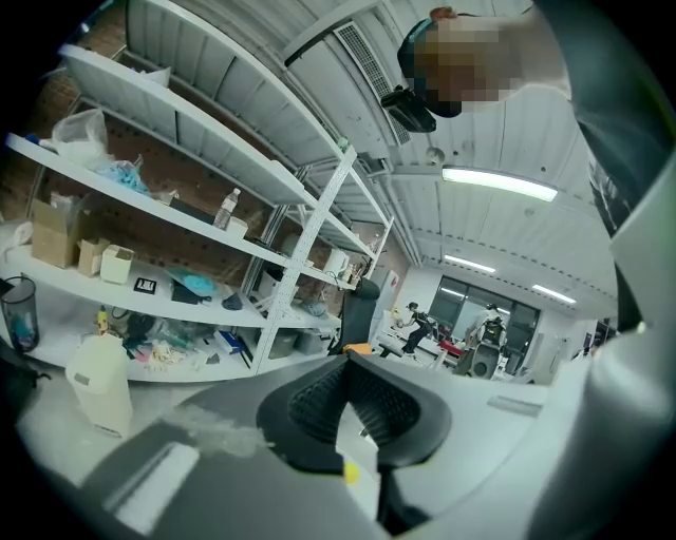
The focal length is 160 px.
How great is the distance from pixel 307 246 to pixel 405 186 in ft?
6.969

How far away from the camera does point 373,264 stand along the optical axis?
1.726m

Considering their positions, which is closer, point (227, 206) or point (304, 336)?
point (227, 206)

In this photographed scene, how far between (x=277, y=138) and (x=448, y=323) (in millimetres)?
5384

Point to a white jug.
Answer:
[100, 386]

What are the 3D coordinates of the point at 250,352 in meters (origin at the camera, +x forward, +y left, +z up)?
(1.120, 0.740, -0.651)

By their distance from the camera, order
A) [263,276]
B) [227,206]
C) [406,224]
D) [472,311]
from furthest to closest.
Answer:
[472,311] > [406,224] > [263,276] > [227,206]

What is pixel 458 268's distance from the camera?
166.40 inches

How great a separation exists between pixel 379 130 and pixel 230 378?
235.9 centimetres

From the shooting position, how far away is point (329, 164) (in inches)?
44.37

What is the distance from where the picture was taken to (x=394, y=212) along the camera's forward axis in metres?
2.526

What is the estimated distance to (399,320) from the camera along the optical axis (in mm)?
3849

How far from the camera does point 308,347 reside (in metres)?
1.396

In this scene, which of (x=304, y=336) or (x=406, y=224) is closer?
(x=304, y=336)

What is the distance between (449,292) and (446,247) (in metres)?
1.735

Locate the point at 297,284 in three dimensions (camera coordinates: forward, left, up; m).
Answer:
(1.812, 0.516, -0.129)

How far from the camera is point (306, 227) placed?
95.1 cm

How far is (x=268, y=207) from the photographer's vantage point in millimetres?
1293
